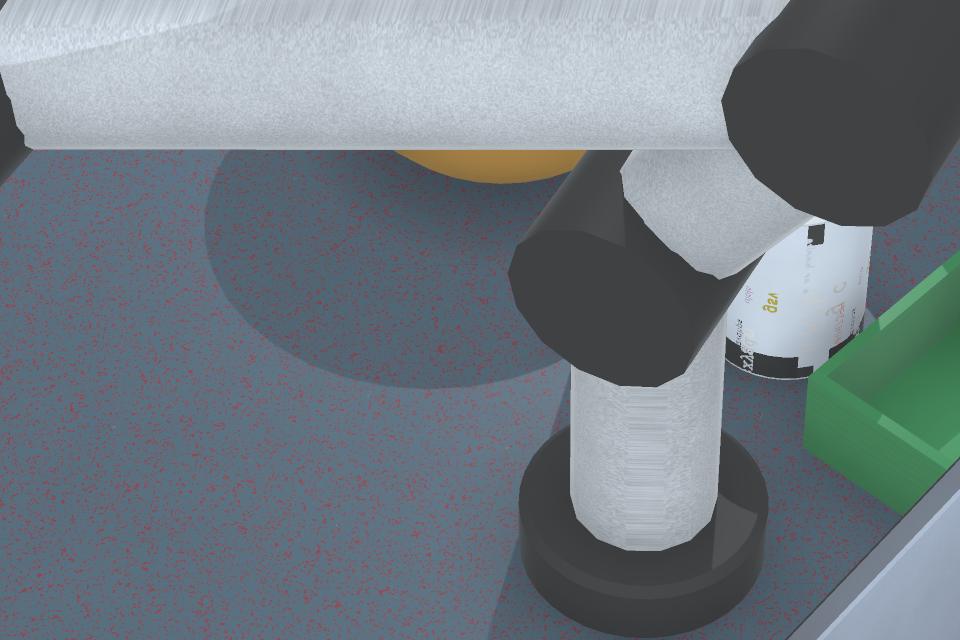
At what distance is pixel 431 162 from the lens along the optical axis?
1.709 metres

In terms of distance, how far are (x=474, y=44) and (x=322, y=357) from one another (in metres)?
0.364

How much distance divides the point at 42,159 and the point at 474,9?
0.472 meters

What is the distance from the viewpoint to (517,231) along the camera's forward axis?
5.695ft

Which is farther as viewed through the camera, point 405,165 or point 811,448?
point 405,165

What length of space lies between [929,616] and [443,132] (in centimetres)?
39.1

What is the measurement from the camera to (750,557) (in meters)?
1.563

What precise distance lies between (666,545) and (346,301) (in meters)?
0.232

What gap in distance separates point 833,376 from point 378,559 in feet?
0.712

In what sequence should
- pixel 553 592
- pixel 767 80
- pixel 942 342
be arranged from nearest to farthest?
pixel 767 80 → pixel 553 592 → pixel 942 342

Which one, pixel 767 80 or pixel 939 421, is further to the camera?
pixel 939 421

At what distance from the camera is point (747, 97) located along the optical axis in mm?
1310

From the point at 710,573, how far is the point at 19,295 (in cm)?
37.3

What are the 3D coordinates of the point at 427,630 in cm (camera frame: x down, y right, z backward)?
(13.4, -2.3, -157.5)

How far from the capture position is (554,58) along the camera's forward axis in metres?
1.336

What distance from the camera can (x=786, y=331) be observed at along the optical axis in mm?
1640

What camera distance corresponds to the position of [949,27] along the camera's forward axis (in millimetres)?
1298

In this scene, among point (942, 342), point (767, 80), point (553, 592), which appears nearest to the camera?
point (767, 80)

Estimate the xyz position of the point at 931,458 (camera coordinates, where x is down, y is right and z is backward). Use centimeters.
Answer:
(6.0, 19.5, -157.4)

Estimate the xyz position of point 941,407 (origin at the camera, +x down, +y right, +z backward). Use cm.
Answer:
(4.0, 20.9, -165.3)

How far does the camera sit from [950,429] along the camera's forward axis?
1.644m

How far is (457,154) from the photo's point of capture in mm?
1690

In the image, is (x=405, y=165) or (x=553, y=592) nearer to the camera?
(x=553, y=592)
